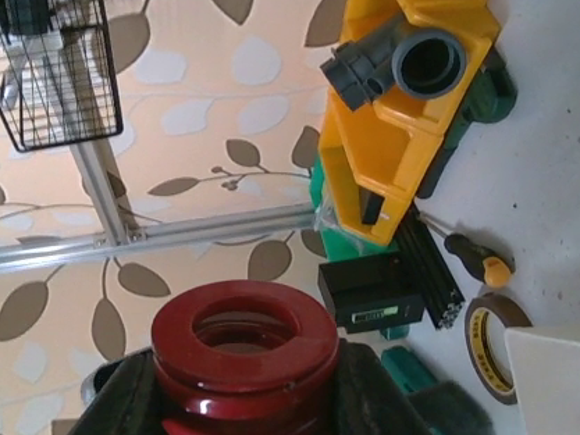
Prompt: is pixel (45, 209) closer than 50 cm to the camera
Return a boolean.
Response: False

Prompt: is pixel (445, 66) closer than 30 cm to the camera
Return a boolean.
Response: False

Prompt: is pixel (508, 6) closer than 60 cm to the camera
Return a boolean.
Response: True

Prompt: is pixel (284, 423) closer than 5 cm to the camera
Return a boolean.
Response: False

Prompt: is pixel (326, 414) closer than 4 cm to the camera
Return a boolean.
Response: False

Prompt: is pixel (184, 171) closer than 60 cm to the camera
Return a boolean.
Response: False

